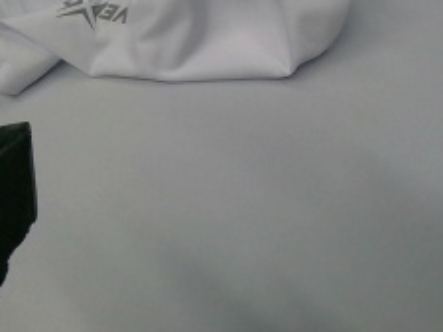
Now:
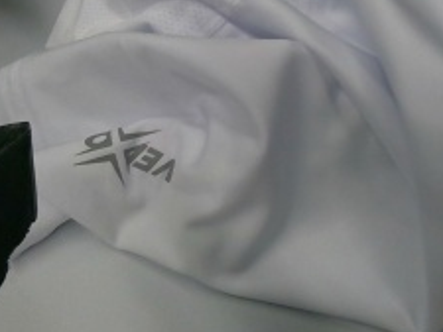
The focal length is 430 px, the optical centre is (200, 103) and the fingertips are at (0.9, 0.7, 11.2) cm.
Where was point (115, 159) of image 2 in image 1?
[86, 12]
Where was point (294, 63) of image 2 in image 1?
out of view
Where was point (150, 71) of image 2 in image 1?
out of view
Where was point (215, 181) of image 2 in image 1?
[154, 6]
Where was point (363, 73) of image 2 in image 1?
out of view
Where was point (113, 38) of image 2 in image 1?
out of view
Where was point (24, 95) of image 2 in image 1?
out of view
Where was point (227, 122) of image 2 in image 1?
out of view
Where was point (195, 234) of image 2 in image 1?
[144, 44]
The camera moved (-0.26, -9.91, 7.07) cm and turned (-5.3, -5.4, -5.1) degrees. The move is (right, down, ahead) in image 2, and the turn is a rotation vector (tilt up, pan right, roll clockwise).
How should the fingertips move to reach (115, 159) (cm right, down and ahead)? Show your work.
Match in image 1: (86, 12)
Lens distortion: small
With the camera's turn undone = (86, 12) rotated by (5.3, 5.4, 5.1) degrees = (136, -36)
Disparity in y = -36 - 159 = -195 px
Pixels from centre = -36 - 103 = -139 px
Depth = (focal length * move down - pixels from centre * move ahead) / disparity = (430 * (-9.91) - (-139) * 7.07) / (-195) = (-4261.3 - (-982.73)) / (-195) = -3278.57 / (-195) = 16.8 cm
Right of the camera = (x - centre x) * depth / focal length = (115 - 200) * 16.8 / 430 = -3.3 cm
Down from the camera = (y - centre y) * depth / focal length = (159 - 103) * 16.8 / 430 = 2.2 cm
Offset = (right, down, depth) - fingertips = (-3.3, 2.2, 16.8) - (0.9, 0.7, 11.2) = (-4.2, 1.5, 5.6) cm
Would the fingertips close on that exact spot? no
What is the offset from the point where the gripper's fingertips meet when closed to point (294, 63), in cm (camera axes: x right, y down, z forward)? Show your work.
Match in image 1: out of view, so can't triangulate
Depth ~ 14.4 cm
Right of the camera = (x - centre x) * depth / focal length = (294 - 200) * 14.4 / 430 = 3.1 cm
Down from the camera = (y - centre y) * depth / focal length = (63 - 103) * 14.4 / 430 = -1.3 cm
Offset = (right, down, depth) - fingertips = (3.1, -1.3, 14.4) - (0.9, 0.7, 11.2) = (2.2, -2.0, 3.2) cm
Would the fingertips close on that exact spot? no
